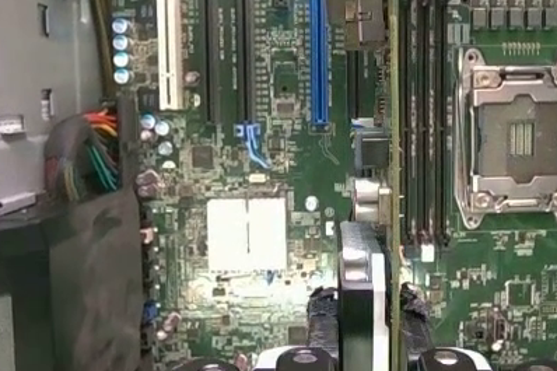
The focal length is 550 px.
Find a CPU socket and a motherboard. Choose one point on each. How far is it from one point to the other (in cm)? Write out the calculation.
CPU socket: at (518, 112), depth ≈ 31.5 cm
Motherboard: at (531, 175), depth ≈ 31.8 cm
Offset across the image ≈ 3.7 cm
Depth offset = 31.8 − 31.5 = 0.3 cm
Total distance = √(offset across the image² + depth offset²) = √(3.7² + 0.3²) = 3.7 cm
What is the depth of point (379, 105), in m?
0.311
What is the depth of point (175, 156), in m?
0.313
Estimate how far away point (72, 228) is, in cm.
21.8
